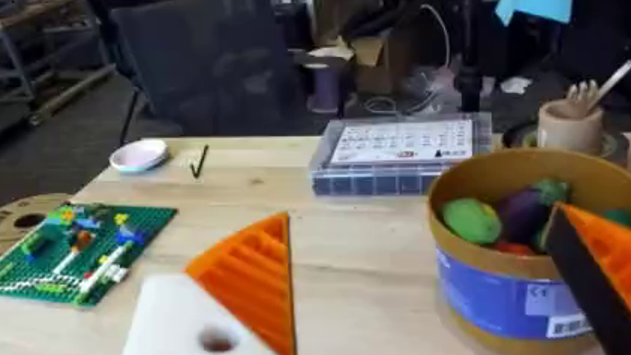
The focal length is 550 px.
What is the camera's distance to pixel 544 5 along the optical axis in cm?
165.6

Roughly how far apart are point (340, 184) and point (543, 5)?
135.4 centimetres

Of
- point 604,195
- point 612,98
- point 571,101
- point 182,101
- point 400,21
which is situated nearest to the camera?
point 604,195

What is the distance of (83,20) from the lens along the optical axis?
469.2 cm

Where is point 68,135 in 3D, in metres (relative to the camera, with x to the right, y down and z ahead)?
(-1.562, -0.265, 3.400)

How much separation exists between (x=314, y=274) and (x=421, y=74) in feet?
9.53

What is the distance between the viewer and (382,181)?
57.9 centimetres

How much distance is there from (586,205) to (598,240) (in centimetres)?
28.1

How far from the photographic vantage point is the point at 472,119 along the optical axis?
0.64 m

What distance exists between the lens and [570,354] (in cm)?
36.3

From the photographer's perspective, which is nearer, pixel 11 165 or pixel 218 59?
pixel 218 59

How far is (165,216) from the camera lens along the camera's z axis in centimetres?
60.4

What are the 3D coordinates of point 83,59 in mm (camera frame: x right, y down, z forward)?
(-1903, -969, 4433)

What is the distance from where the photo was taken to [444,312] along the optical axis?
1.388 ft

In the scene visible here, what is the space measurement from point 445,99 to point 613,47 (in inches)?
51.06

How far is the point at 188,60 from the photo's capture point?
154.7cm

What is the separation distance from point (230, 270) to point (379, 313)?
0.31 meters

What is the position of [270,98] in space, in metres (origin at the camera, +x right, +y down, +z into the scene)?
(-0.141, -0.247, 1.706)

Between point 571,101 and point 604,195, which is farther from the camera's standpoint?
point 571,101

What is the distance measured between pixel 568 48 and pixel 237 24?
3.501 ft

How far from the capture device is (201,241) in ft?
1.84

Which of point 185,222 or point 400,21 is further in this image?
point 400,21

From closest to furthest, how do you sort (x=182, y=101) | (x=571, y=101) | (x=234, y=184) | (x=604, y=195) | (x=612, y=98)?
1. (x=604, y=195)
2. (x=571, y=101)
3. (x=234, y=184)
4. (x=182, y=101)
5. (x=612, y=98)
